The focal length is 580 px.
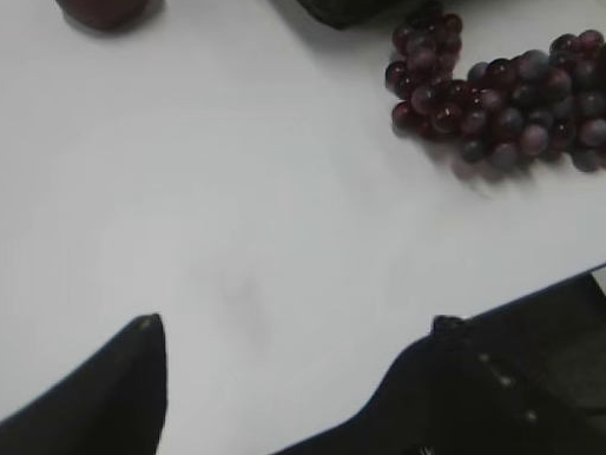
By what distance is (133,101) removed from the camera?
0.386m

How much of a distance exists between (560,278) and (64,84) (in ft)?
1.128

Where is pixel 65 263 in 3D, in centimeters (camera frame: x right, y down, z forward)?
(-13.9, 2.1, 33.8)

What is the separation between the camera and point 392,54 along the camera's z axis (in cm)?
41.5

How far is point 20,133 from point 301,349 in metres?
0.227

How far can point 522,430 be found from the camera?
0.080 m

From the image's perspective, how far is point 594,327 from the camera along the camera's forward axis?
3.927 feet

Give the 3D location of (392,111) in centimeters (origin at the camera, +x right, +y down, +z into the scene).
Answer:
(6.1, -8.0, 39.5)

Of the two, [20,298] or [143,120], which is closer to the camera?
[20,298]

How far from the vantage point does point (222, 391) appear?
317 millimetres

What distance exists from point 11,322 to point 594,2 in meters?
0.460

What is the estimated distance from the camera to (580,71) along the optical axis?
0.351m

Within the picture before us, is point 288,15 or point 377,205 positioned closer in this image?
point 377,205

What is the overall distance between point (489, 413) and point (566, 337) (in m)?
1.219

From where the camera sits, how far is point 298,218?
359 millimetres

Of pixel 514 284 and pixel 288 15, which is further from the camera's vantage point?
pixel 288 15

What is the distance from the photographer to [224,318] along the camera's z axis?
33.2 cm

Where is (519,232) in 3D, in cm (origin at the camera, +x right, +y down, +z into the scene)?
(13.4, 0.3, 36.5)

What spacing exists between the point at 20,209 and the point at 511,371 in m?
0.328

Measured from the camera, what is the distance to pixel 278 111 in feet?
1.279

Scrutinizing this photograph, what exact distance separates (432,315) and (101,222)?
20.5 centimetres
